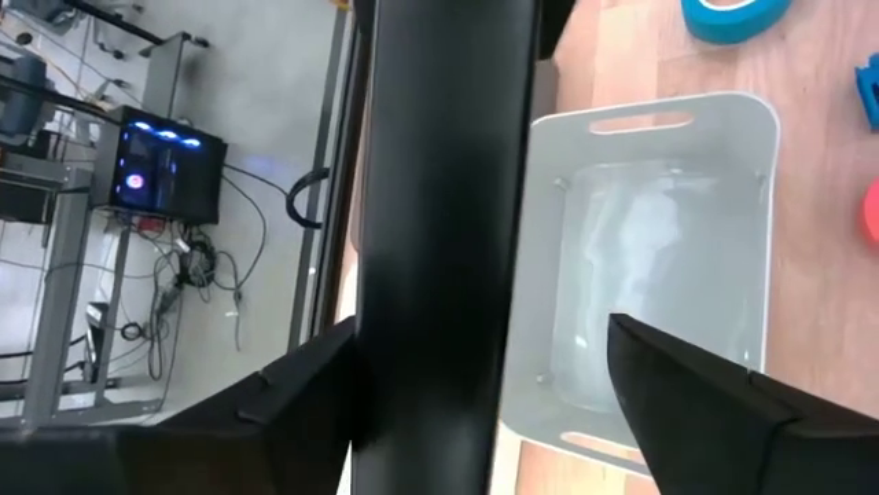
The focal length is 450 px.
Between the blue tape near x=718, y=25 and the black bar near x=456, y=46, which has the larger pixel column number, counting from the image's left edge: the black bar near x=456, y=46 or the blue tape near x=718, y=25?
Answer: the blue tape
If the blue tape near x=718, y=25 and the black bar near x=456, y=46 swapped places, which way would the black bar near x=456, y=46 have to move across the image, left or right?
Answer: right
